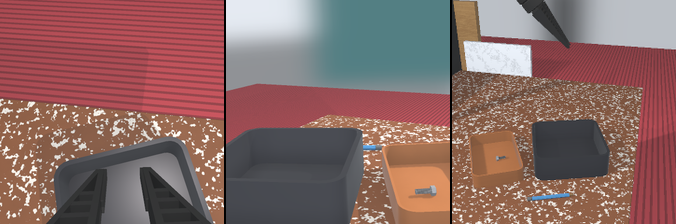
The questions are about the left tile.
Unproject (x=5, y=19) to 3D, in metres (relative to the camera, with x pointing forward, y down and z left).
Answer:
(1.823, -0.619, 0.711)

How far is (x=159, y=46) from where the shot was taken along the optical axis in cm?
159.7

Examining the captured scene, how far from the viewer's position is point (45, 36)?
172.3 cm

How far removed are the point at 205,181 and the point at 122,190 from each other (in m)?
0.15

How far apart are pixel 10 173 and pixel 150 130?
278 mm

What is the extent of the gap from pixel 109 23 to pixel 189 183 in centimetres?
145.8

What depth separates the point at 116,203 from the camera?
46.7cm

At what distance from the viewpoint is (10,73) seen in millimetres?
1622

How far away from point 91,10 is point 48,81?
590mm

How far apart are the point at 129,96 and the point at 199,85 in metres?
0.39

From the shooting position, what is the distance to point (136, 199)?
1.531ft

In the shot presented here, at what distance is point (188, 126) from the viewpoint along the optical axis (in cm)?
51.7

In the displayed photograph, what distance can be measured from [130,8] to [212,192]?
153.4 centimetres

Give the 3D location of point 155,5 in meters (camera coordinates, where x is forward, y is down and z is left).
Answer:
(1.744, -0.696, -0.285)

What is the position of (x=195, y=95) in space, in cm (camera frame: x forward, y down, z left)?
(143.1, -8.7, -45.2)

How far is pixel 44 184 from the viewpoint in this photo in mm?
498

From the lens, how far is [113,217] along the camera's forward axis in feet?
1.50

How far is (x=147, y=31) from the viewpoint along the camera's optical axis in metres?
1.65
